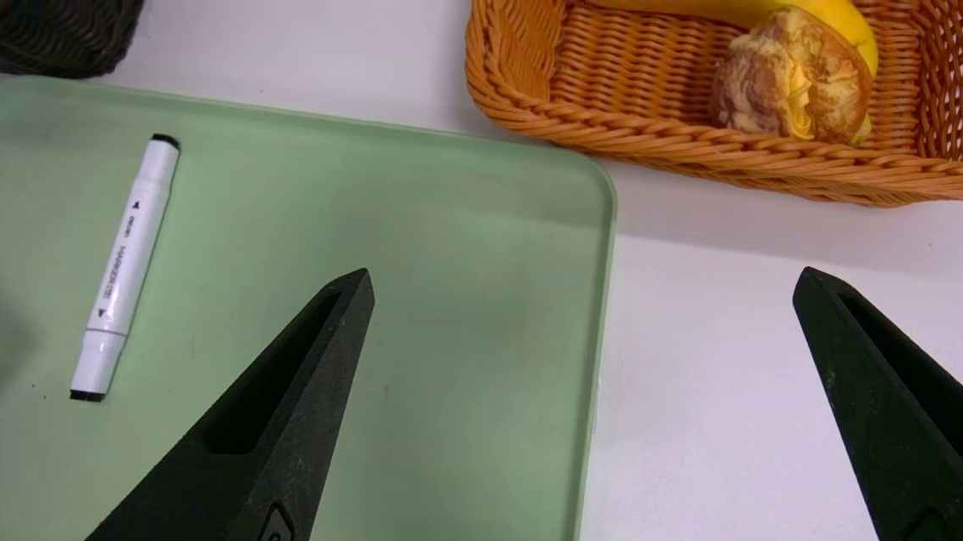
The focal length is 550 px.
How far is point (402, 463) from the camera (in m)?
0.29
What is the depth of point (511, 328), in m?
0.31
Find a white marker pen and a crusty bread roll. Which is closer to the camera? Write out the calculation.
White marker pen: pixel (134, 243), depth ≈ 29.9 cm
Crusty bread roll: pixel (792, 79), depth ≈ 26.4 cm
Comparison: 26.4 < 29.9
Closer: crusty bread roll
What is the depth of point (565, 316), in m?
0.31
